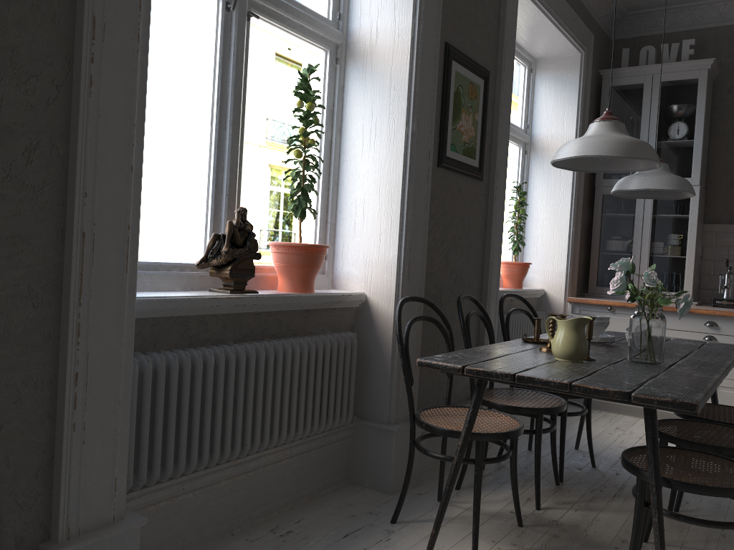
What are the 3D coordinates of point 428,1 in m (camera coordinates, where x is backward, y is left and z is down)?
(-2.92, -0.16, -1.26)

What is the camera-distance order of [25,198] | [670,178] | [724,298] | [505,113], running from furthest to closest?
[724,298] > [505,113] > [670,178] > [25,198]

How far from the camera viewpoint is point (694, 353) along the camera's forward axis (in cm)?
288

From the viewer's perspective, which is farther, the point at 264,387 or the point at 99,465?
the point at 264,387

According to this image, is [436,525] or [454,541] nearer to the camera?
[436,525]

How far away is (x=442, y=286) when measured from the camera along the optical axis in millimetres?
3283

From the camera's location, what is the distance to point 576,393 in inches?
80.5

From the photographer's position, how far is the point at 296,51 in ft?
26.2

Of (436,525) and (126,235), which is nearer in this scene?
(126,235)

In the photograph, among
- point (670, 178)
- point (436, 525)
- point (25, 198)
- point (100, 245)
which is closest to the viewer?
point (25, 198)

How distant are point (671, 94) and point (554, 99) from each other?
0.92 meters

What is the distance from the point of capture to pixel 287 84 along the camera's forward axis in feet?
25.9

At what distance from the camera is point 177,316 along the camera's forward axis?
7.04 ft

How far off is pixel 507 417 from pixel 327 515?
846 millimetres

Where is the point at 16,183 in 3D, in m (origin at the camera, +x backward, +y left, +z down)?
(-1.47, 0.88, -0.21)

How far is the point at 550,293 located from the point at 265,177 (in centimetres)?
406

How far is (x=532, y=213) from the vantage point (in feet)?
17.0

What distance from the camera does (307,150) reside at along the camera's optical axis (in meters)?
2.66

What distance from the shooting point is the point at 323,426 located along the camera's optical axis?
8.85 feet

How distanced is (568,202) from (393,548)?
11.1ft

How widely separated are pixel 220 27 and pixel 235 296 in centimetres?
105

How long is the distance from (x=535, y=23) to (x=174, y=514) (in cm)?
382

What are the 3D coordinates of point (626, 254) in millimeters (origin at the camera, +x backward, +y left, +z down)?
(-5205, -1899, -167)
